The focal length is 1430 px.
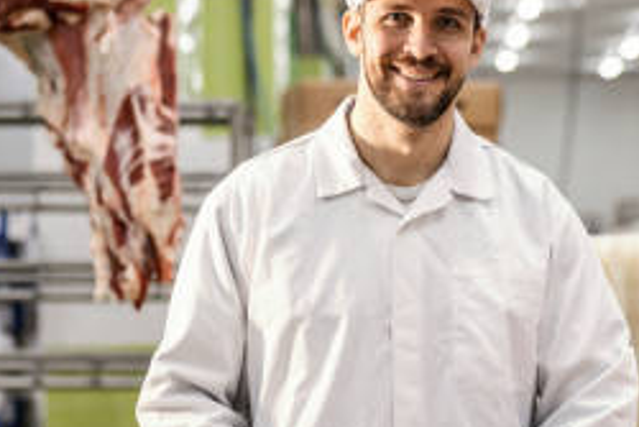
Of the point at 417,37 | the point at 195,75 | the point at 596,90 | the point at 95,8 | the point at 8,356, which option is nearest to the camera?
the point at 417,37

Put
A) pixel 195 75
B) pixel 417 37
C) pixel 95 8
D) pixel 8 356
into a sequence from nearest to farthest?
pixel 417 37 < pixel 95 8 < pixel 8 356 < pixel 195 75

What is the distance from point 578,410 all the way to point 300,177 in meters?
0.57

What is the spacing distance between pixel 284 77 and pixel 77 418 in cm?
496

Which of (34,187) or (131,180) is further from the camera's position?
(34,187)

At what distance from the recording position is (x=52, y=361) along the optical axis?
443 cm

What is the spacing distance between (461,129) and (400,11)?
271 mm

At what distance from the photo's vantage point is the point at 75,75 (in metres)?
3.59

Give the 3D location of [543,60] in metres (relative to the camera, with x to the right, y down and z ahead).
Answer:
(3.78, -2.60, 24.15)

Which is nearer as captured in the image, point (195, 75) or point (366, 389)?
point (366, 389)

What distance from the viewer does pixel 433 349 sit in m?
2.19

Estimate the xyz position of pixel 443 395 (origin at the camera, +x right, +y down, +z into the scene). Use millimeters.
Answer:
(190, 278, 2184)

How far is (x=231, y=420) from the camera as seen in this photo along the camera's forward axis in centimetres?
222

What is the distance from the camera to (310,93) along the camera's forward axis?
4.76 meters

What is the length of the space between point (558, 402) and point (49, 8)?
1790 mm

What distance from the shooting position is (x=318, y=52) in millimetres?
13619

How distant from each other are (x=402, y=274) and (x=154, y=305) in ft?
12.2

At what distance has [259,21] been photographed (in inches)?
326

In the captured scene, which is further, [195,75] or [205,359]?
[195,75]

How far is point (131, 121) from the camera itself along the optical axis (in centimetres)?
360

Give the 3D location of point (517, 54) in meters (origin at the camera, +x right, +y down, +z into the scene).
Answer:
(3.18, -2.54, 22.95)

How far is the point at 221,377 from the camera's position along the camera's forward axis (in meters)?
2.21

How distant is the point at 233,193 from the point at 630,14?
1832 centimetres
